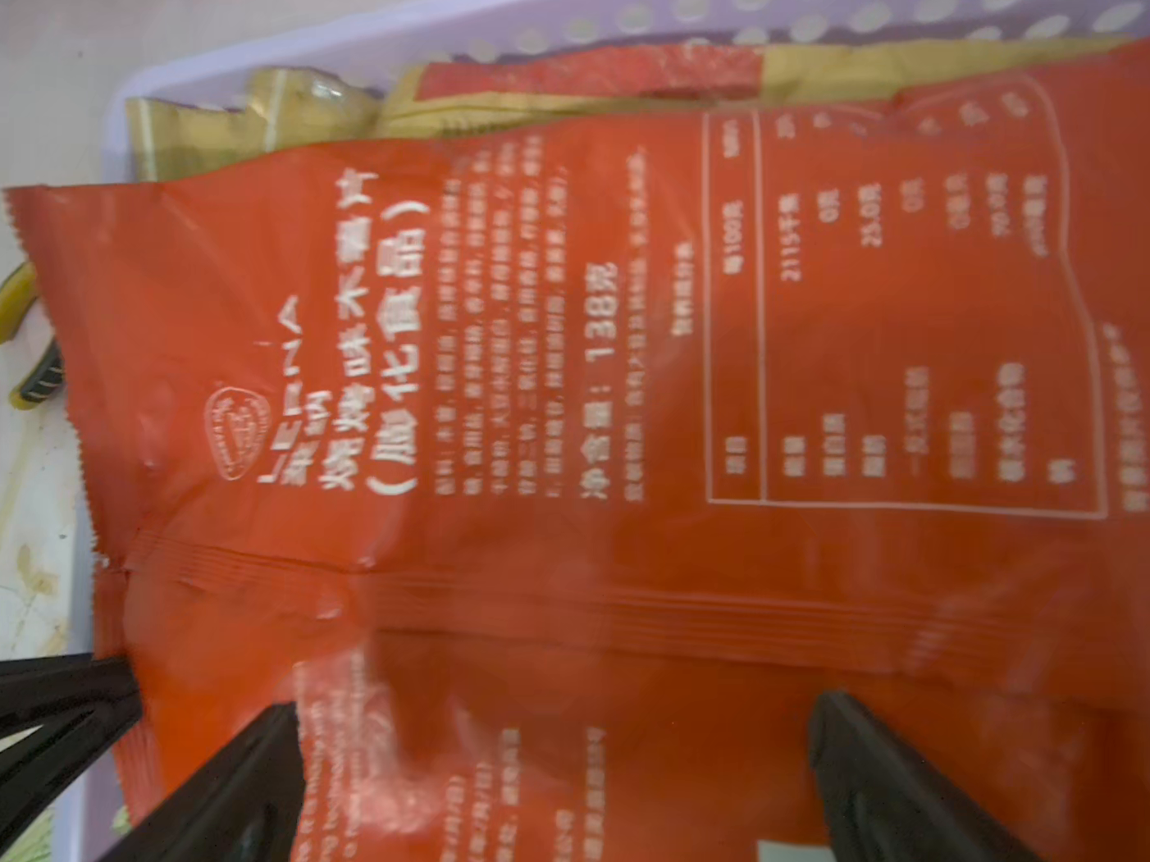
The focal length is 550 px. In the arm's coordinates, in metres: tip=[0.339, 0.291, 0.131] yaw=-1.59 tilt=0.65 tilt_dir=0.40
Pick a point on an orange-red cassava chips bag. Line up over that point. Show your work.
Orange-red cassava chips bag: pixel (590, 434)
Spot straight below the gripper: (580, 694)
Gap right in the picture ~ 0.001 m
Gap up in the picture ~ 0.050 m
Picture right, in the arm's axes = (cos(yaw), sin(yaw)) = (cos(-1.59), sin(-1.59)) = (-0.019, -1.000)
Picture up, in the arm's axes = (-sin(yaw), cos(yaw)) = (1.000, -0.019)
Move = gap right * picture right + gap up * picture up = 0.001 * (-0.019, -1.000) + 0.050 * (1.000, -0.019) = (0.050, -0.002) m
New position = tip + move = (0.339, 0.291) + (0.050, -0.002) = (0.389, 0.289) m
Distance to move = sqrt(0.050**2 + (-0.002)**2) = 0.050 m
Lined up already (within 0.02 m)? 0.050 >= 0.02, so no
